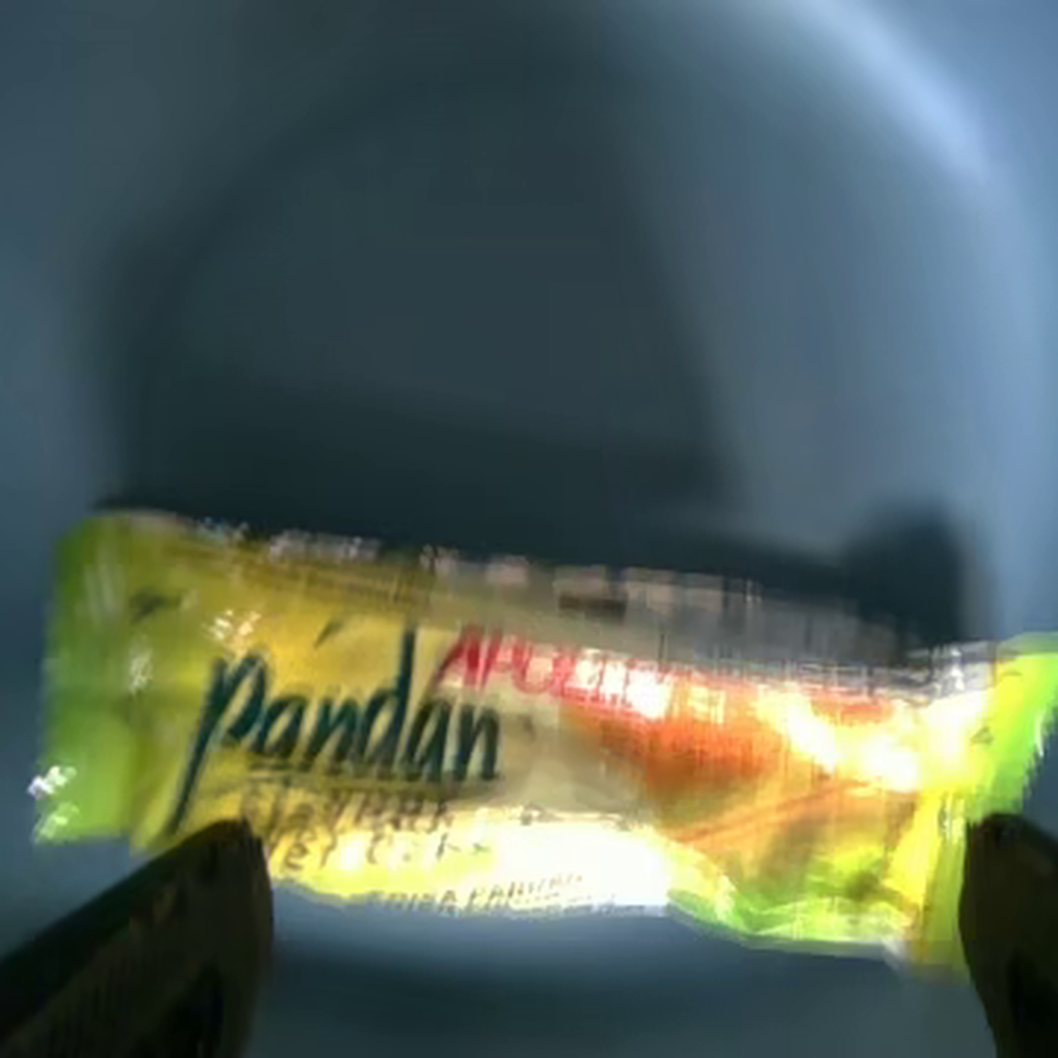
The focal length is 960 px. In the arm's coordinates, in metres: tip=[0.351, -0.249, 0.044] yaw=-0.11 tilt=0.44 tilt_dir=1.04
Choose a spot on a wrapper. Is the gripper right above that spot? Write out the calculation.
Wrapper: pixel (486, 753)
Spot straight below the gripper: (555, 775)
Error right in the image ~ -0.009 m
Error up in the image ~ 0.003 m
Image right, in the arm's axes = (cos(yaw), sin(yaw)) = (cos(-0.11), sin(-0.11)) = (0.994, -0.110)
Image up, in the arm's axes = (-sin(yaw), cos(yaw)) = (0.110, 0.994)
Move = error right * image right + error up * image up = -0.009 * (0.994, -0.110) + 0.003 * (0.110, 0.994) = (-0.009, 0.004) m
New position = tip + move = (0.351, -0.249) + (-0.009, 0.004) = (0.342, -0.245) m
Length of the move = sqrt((-0.009)**2 + 0.004**2) = 0.010 m
Lined up (within 0.02 m)? 0.010 < 0.02, so yes
